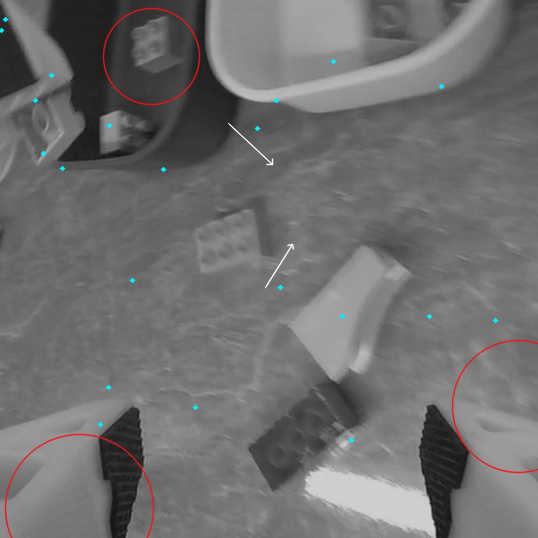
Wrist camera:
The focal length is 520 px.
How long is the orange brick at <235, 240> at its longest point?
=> 52 millimetres
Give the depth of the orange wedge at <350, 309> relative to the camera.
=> 268 millimetres
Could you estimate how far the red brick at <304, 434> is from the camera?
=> 286 millimetres
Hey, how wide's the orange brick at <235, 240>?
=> 35 millimetres
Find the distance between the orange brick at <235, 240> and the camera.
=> 332 millimetres
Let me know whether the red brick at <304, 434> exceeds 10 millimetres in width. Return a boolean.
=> true
